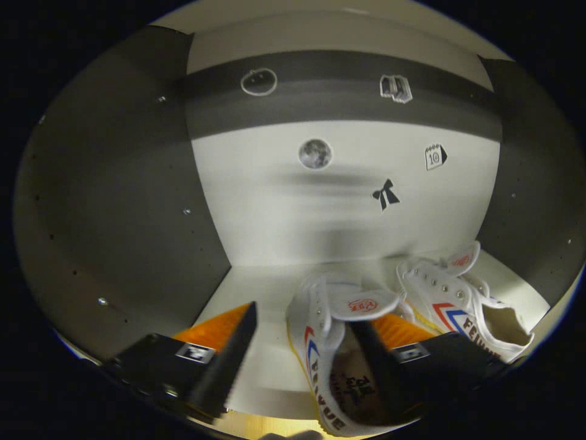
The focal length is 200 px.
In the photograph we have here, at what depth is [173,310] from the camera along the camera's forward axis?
0.495ft

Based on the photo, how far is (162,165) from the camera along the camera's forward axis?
15.9 centimetres

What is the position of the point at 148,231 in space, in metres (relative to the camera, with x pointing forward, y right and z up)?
(0.141, -0.131, -0.011)

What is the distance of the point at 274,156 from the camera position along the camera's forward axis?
0.683 feet

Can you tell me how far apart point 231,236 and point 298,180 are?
137mm

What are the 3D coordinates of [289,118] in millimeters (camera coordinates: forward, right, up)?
(183, -7, 122)

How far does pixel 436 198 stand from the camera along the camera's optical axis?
0.22 m

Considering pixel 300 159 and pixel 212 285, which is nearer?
pixel 300 159

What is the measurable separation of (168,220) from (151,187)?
1.73 inches

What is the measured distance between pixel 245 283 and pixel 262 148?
0.684ft

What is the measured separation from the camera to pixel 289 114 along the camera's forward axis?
7.09 inches

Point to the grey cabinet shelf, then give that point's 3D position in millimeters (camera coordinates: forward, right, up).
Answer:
[262, 287], at (256, -44, -106)

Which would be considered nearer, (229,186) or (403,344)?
(403,344)

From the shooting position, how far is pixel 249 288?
0.836 feet

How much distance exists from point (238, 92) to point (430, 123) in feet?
0.75

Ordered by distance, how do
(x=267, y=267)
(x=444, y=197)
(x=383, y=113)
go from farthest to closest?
1. (x=267, y=267)
2. (x=444, y=197)
3. (x=383, y=113)

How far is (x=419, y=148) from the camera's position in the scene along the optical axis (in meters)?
0.18

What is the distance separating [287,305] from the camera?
213mm
